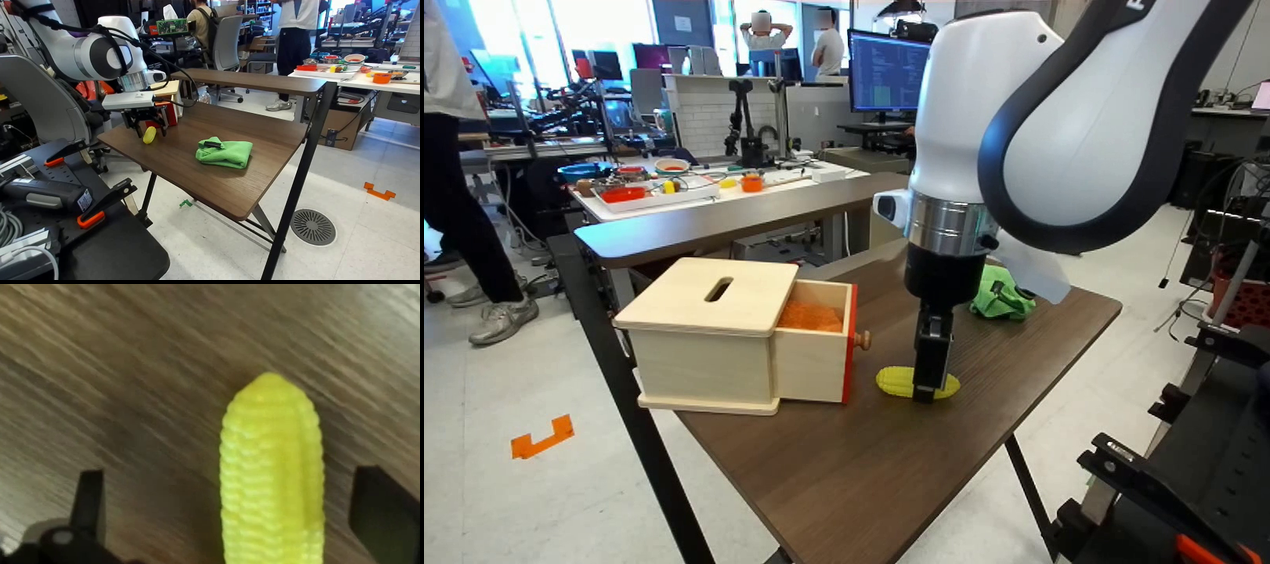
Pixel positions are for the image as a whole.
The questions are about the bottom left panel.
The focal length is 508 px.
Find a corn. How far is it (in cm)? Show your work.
Position in the image: (273, 494)
Opposite edges: (219, 488), (324, 488)
Apparent size = 324 − 219 = 105 px
Physical size ≈ 3.0 cm
Depth = focal length × physical size ÷ apparent size = 508 × 3.0 ÷ 105 = 14.5 cm
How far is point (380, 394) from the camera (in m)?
0.16
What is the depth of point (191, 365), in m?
0.16
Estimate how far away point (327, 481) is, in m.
0.17
